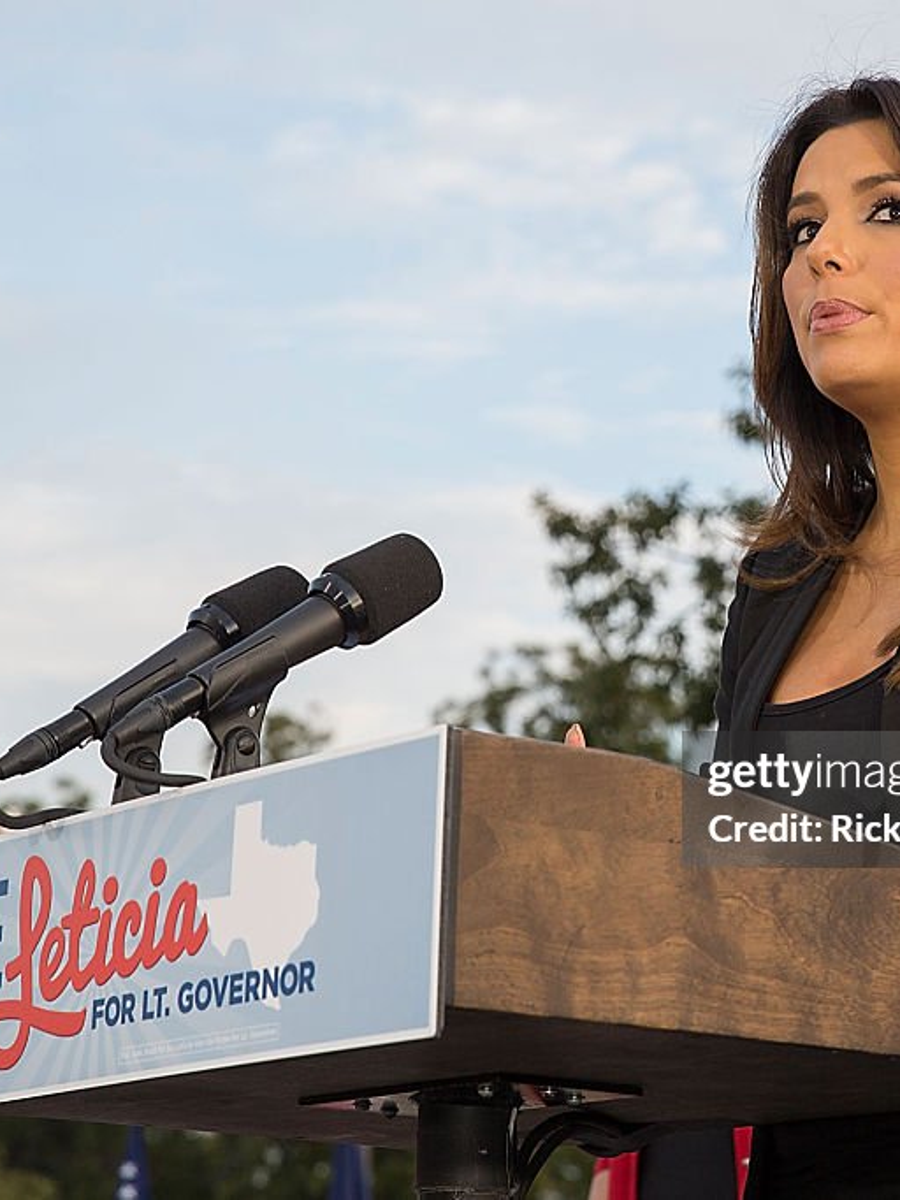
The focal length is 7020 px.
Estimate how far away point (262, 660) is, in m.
4.249
